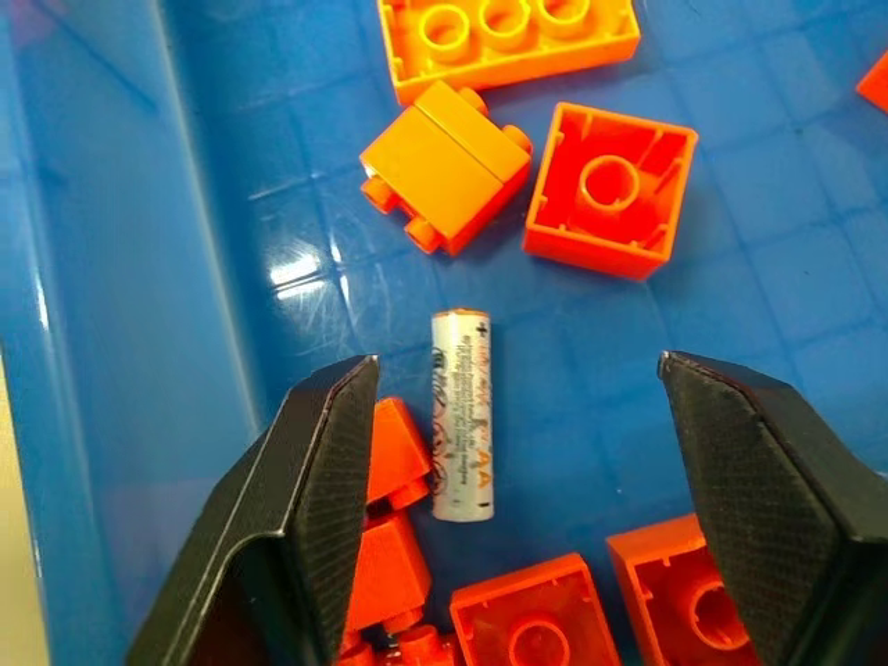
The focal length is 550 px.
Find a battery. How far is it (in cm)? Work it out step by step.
Location: (461, 332)
Endpoints: (461, 310), (463, 520)
Size in the image = √((463 − 461)² + (520 − 310)²) = 210 px
Real size ≈ 4.9 cm
Distance from the camera = focal length × real size ÷ size in the image = 550 × 4.9 ÷ 210 = 12.8 cm
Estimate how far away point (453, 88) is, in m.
0.14
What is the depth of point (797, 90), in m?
0.15
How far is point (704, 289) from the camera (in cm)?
13.7
